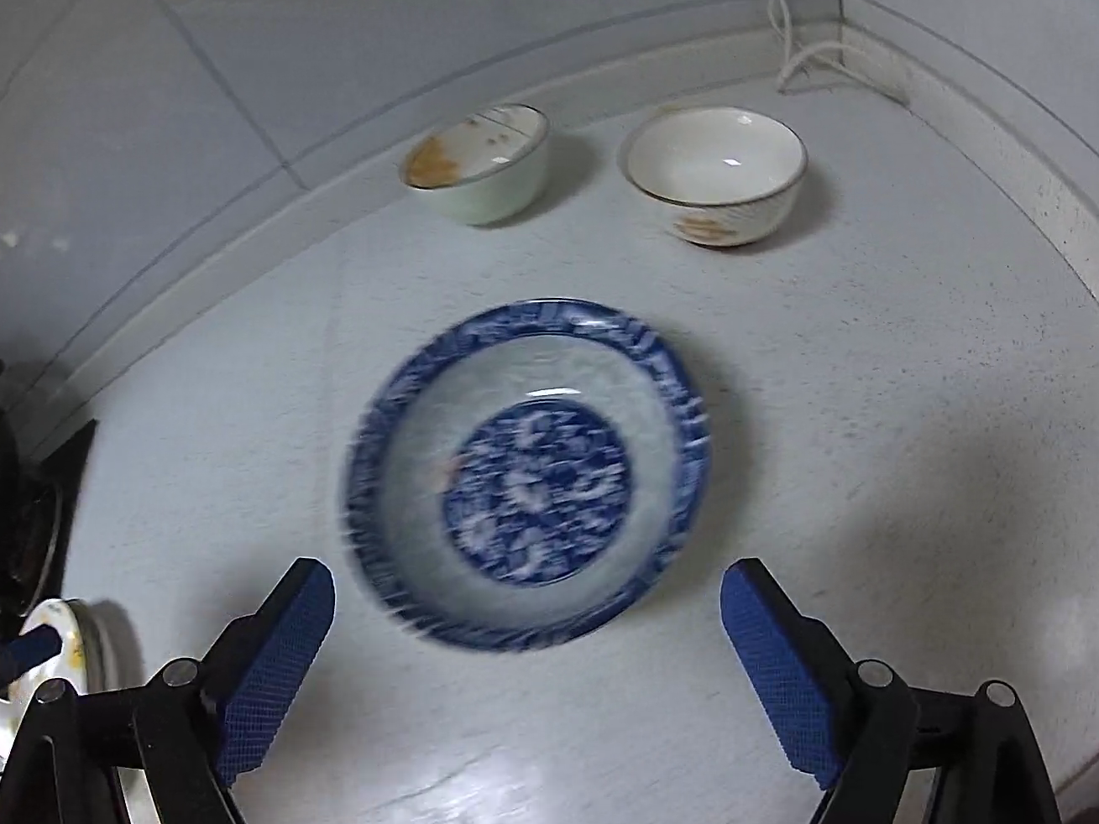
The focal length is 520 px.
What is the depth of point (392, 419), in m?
0.26
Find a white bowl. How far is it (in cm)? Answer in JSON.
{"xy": [716, 178], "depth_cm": 33.5}
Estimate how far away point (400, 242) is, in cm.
41.8
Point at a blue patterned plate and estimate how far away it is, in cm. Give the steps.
Position in the image: (531, 476)
Edges: (373, 590), (678, 362)
Size in pixels = sqrt((678 - 373)**2 + (590 - 362)**2) = 381 px
Real size ~ 17.5 cm
Depth = focal length * real size / size in pixels = 520 * 17.5 / 381 = 23.9 cm
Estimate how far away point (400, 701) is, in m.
0.23
